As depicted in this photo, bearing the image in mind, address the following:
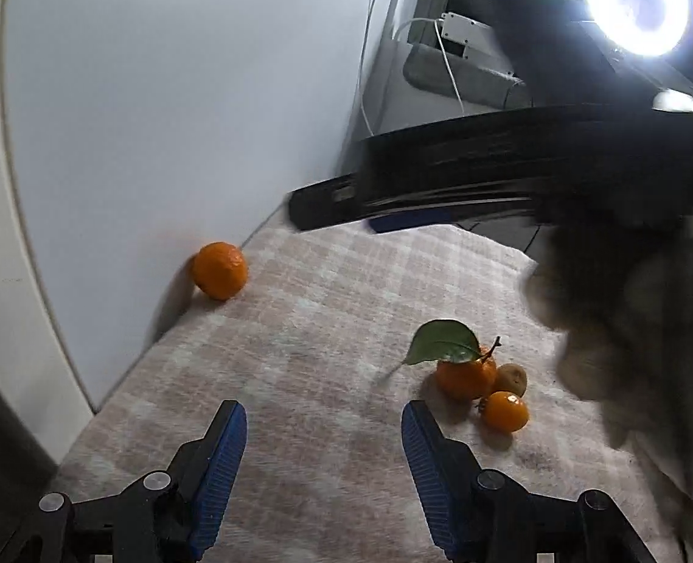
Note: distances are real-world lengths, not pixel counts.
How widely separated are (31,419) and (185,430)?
0.076m

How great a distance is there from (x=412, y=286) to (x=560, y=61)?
222 mm

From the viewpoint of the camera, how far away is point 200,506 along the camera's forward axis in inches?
2.62

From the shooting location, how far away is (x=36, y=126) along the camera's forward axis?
0.086 m

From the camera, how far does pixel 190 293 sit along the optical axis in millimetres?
249

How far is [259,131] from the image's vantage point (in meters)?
0.273

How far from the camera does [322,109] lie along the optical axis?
40.7 centimetres

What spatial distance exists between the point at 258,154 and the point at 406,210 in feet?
0.684

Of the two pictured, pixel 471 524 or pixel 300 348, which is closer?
pixel 471 524

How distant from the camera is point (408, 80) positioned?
0.574m

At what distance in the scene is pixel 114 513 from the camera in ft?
0.188

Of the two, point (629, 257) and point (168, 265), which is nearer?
point (629, 257)

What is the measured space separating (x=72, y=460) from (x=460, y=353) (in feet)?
0.688

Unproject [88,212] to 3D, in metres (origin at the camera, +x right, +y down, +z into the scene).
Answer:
(-0.108, -0.032, 0.129)

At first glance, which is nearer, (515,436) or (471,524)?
(471,524)

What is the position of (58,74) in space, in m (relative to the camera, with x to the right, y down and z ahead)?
(-0.097, -0.075, 0.085)

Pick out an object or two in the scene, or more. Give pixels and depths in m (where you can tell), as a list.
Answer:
- lone orange (219, 271): 0.231 m
- ring light (636, 5)
- checked cloth (332, 517): 0.142 m
- brown kiwi (513, 378): 0.217 m
- white curved panel (180, 121): 0.171 m

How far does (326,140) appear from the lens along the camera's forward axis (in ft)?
1.557
